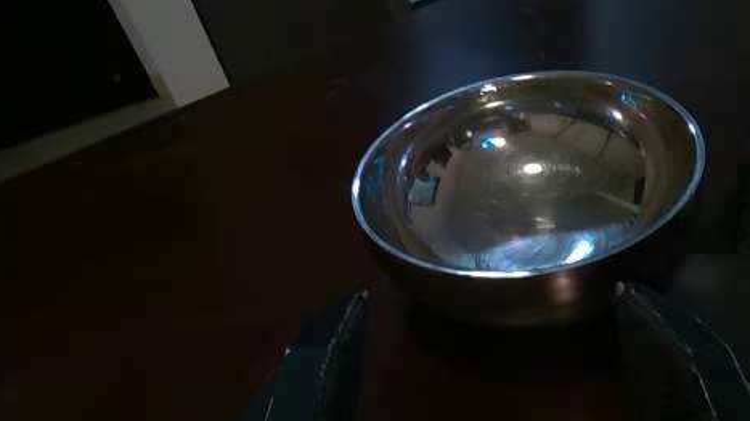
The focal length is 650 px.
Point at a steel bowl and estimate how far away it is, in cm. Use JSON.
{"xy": [532, 188], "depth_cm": 34.1}
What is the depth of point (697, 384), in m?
0.079
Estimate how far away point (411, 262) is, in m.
0.263
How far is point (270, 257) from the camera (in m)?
0.399
